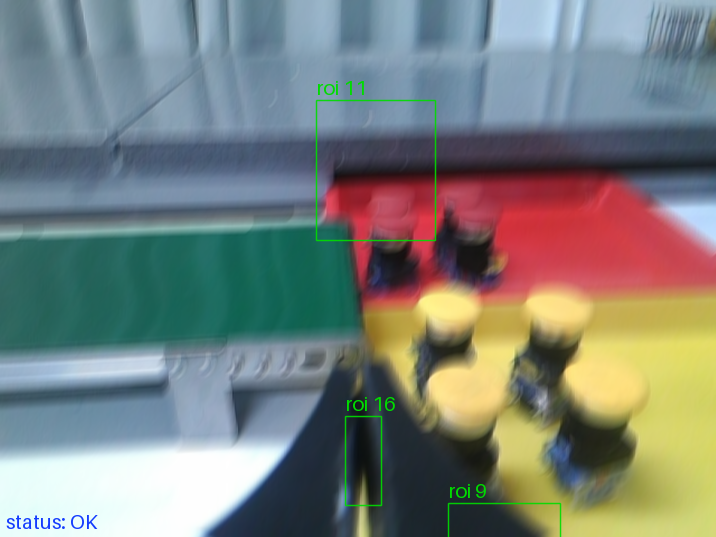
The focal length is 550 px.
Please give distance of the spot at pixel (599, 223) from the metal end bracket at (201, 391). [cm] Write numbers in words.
Forty-six centimetres.
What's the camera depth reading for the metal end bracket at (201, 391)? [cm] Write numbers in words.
Thirty-one centimetres.
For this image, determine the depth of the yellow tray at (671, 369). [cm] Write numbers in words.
Thirty-eight centimetres.
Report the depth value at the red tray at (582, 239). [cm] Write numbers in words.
Fifty-five centimetres.
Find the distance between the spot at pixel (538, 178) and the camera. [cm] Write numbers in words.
Sixty-one centimetres.
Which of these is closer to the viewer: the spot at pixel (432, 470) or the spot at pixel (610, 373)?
The spot at pixel (432, 470).
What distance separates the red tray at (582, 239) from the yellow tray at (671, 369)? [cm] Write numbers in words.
Twenty centimetres.
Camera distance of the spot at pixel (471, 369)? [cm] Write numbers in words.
Twenty-seven centimetres.
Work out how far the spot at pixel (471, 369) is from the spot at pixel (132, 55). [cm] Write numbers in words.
One hundred three centimetres.
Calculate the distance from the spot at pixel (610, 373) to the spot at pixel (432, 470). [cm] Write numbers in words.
Twenty-three centimetres.
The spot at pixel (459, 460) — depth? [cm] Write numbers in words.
Twenty-seven centimetres.
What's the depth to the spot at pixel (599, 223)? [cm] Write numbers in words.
Fifty-nine centimetres.
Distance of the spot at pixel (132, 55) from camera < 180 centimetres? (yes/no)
Yes.
